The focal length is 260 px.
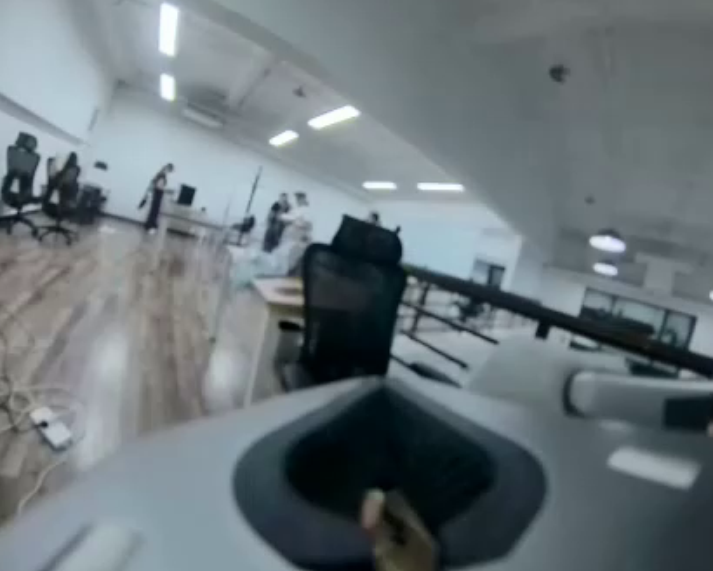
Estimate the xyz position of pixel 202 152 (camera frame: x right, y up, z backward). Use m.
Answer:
(-3.325, 2.723, -4.692)

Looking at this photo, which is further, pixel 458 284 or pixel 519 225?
pixel 519 225

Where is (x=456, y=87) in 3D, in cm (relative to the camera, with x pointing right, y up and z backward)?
(99.1, 196.6, -205.0)

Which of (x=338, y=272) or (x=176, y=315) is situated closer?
(x=338, y=272)

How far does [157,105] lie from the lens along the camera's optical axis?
391.8 cm

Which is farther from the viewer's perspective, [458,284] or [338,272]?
[458,284]

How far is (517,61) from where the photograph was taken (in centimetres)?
183.8

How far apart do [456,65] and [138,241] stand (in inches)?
203.06

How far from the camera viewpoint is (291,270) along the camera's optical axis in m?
1.478

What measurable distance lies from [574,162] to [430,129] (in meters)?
2.555

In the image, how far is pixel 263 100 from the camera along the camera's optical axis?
409.3 cm

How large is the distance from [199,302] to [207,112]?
14.853 feet

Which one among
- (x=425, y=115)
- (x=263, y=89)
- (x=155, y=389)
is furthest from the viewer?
(x=263, y=89)

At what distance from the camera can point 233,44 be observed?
2.552 m

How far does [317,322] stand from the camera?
959 mm

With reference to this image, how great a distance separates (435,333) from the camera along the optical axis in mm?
3561

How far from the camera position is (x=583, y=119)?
203.7 centimetres

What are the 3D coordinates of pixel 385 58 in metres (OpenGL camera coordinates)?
(0.198, 1.738, -1.553)

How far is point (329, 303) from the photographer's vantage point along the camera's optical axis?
99.0 centimetres

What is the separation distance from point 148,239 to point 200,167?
187.4 cm

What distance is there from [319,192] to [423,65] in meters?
4.317

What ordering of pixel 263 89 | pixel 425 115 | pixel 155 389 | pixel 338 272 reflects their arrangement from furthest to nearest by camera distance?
pixel 263 89 > pixel 425 115 > pixel 155 389 > pixel 338 272

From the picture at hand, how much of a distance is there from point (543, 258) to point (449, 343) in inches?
157.77
